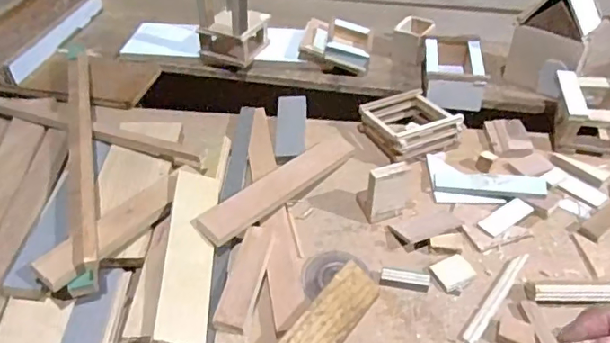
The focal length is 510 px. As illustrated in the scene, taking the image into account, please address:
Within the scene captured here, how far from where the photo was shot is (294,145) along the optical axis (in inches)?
31.57

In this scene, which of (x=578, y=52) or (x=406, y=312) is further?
(x=578, y=52)

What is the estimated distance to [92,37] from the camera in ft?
3.401

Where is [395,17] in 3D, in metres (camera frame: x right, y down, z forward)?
(0.181, -0.306, 1.019)

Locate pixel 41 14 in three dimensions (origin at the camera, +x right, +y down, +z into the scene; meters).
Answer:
(-0.548, -0.325, 1.054)

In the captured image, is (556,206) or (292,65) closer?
(556,206)

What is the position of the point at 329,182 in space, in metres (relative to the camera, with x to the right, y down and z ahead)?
(0.036, 0.016, 0.764)

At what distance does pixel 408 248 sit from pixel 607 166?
14.04 inches

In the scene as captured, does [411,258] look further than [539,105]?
No

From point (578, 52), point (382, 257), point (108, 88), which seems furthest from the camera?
point (108, 88)

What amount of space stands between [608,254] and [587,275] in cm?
5.0

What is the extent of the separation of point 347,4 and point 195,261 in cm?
63.4

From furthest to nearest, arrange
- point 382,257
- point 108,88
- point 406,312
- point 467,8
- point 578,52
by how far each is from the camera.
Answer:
point 467,8 → point 108,88 → point 578,52 → point 382,257 → point 406,312

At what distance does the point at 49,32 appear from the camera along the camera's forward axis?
100.0 centimetres

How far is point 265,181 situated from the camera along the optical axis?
0.689 metres

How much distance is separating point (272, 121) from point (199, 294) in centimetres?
36.3

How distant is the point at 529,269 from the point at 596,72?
0.527m

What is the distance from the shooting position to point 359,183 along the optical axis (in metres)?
0.742

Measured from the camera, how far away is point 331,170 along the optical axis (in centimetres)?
74.8

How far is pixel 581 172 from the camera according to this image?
0.745 meters

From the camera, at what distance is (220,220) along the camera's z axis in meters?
0.628

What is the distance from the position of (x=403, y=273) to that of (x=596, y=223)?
0.932ft

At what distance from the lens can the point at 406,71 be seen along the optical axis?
3.135ft
